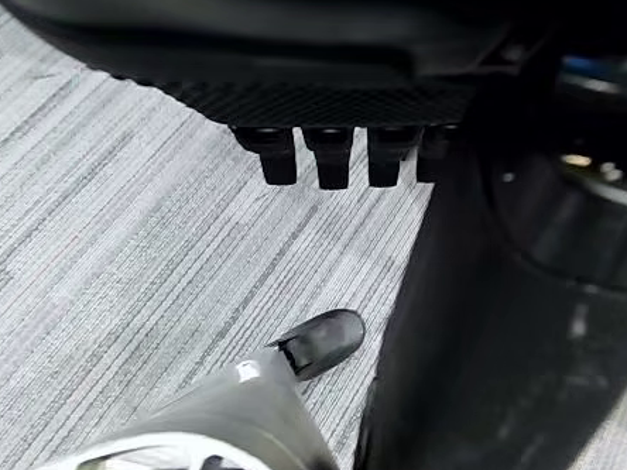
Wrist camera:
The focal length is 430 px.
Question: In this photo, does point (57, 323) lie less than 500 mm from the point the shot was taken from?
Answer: no

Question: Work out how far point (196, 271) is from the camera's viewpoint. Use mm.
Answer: about 631 mm

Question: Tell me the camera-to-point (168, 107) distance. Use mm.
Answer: about 717 mm

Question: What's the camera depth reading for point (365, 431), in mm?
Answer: about 79 mm

